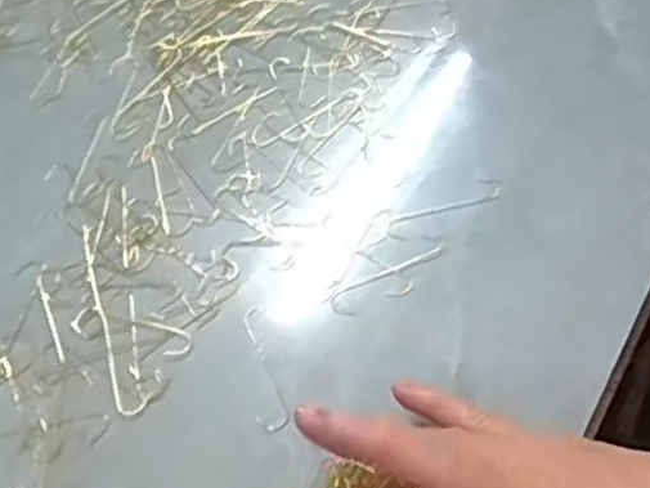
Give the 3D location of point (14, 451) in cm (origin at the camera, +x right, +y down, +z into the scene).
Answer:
(-13.4, 9.2, 39.6)

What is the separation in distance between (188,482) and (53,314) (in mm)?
117

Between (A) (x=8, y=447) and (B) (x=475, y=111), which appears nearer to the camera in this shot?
(A) (x=8, y=447)

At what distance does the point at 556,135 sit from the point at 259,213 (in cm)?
16.6

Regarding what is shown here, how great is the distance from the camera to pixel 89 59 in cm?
52.7

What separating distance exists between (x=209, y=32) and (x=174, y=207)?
133 millimetres

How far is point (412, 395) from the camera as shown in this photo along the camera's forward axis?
0.350 metres

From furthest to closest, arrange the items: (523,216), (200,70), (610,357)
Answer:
(200,70) > (523,216) > (610,357)

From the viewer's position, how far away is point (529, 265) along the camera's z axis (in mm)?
401

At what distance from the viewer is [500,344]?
15.07 inches

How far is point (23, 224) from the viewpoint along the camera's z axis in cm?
46.5

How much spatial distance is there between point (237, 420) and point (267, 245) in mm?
95

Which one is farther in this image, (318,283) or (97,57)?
(97,57)

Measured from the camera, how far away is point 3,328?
433mm

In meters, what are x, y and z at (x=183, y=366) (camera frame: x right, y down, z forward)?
(-0.064, 0.057, 0.404)

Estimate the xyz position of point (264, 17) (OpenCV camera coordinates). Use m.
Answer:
(-0.035, -0.142, 0.527)

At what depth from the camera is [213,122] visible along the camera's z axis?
0.485 metres

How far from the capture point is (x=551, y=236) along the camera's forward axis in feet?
1.336

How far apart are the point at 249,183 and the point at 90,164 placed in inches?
3.55

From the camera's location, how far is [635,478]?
288mm

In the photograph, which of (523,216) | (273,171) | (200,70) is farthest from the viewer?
(200,70)

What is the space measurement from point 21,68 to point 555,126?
321mm

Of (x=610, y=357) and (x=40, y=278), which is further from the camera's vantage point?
(x=40, y=278)
